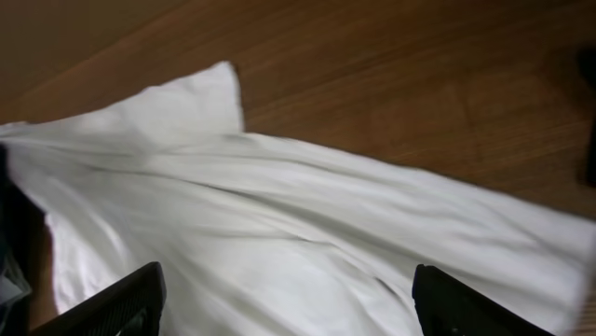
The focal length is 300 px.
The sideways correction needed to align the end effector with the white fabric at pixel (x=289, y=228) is 9 millimetres to the left.
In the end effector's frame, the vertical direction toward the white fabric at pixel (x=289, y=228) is down.
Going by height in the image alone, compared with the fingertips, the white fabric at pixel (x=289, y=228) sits higher.
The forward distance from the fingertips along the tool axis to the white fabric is 223 millimetres.
